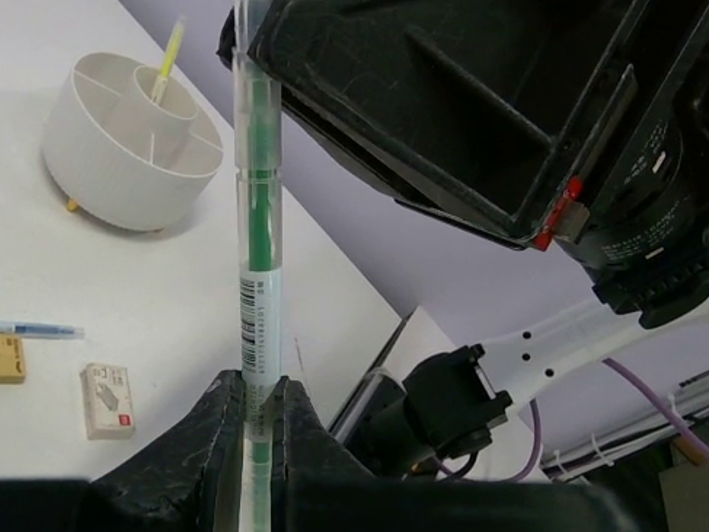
Query: What is the distance between the camera and the whitish eraser at <107, 400>? In inches, please. A rough figure will do.
Result: 16 inches
Query: Check the length of the whitish eraser at <107, 400>. In inches, please. A rough figure will do.
Result: 2 inches
Query: Does the whitish eraser at <107, 400> measure less than 0.63 inches from side to side?
Result: no
Query: Please report the distance between the lens and the pale yellow pen at <172, 50>. In inches, please. A rough figure will do.
Result: 19 inches
